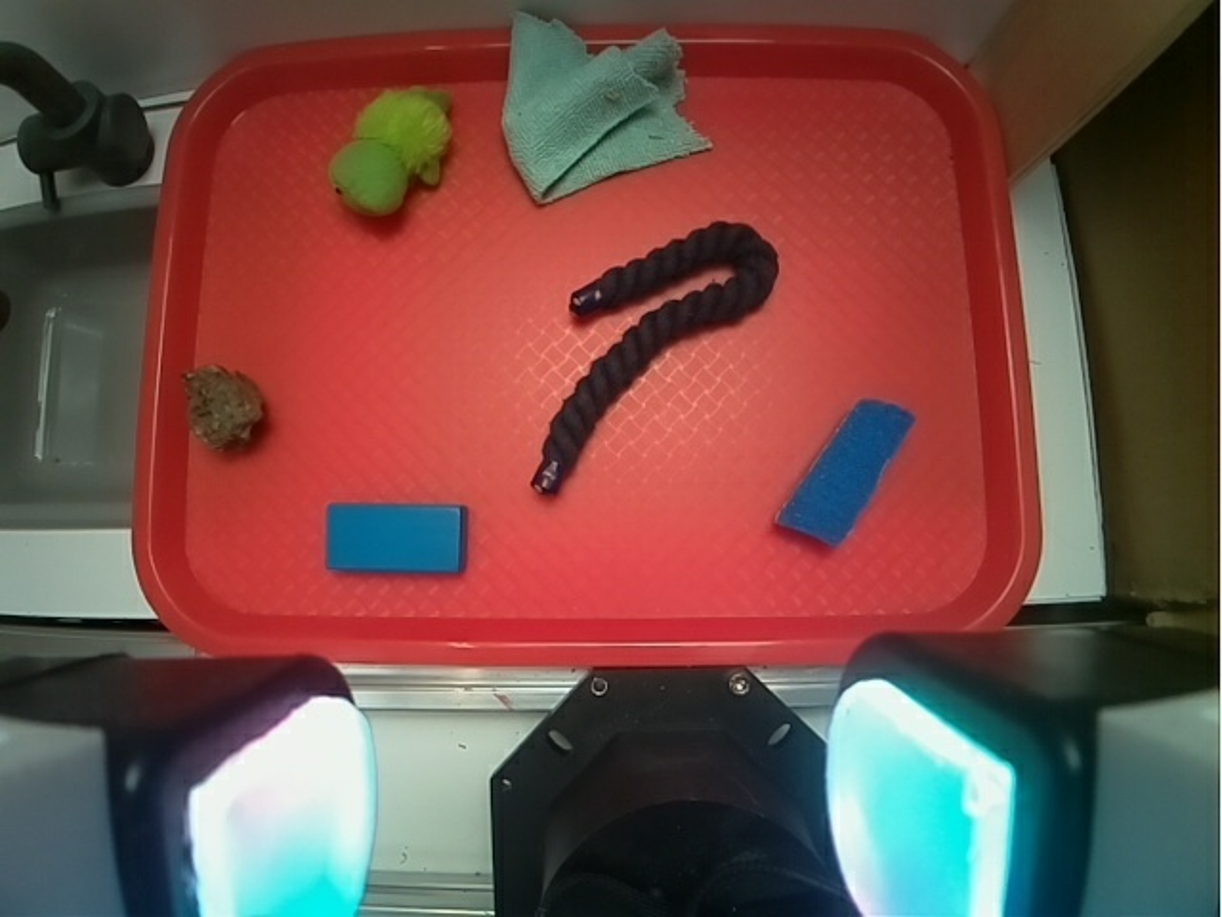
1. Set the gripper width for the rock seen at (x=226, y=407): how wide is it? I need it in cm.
3.3 cm
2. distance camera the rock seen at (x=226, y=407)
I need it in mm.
288 mm
